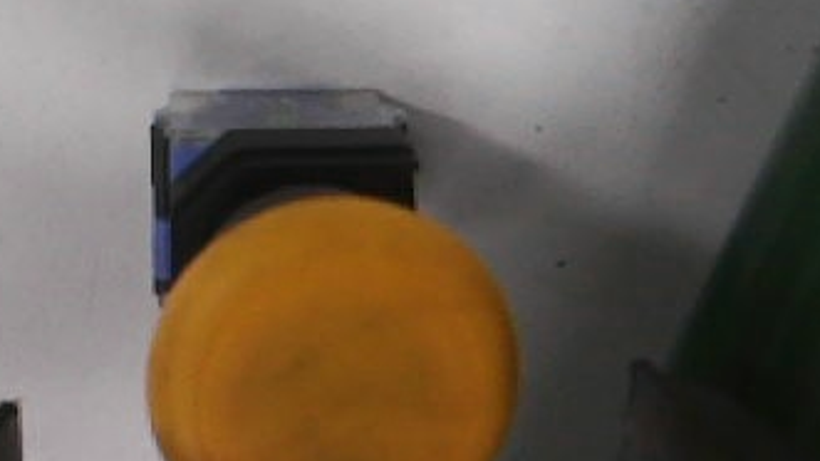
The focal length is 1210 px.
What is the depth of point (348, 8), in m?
0.190
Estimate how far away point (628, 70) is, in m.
0.197
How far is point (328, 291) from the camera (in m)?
0.121
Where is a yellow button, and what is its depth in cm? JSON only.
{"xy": [333, 360], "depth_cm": 12.3}
